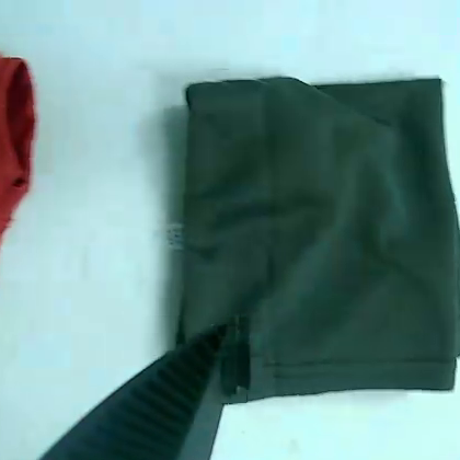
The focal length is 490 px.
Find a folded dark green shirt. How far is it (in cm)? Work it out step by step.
Pixel: (324, 230)
Endpoints: (313, 86), (324, 391)
Size in the image = √((324 - 313)² + (391 - 86)²) = 305 px
Actual size ≈ 15.7 cm
Depth = focal length · actual size / size in the image = 490 · 15.7 / 305 = 25.2 cm
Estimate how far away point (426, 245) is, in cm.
26.9
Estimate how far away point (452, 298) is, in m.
0.267
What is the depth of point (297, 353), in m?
0.251
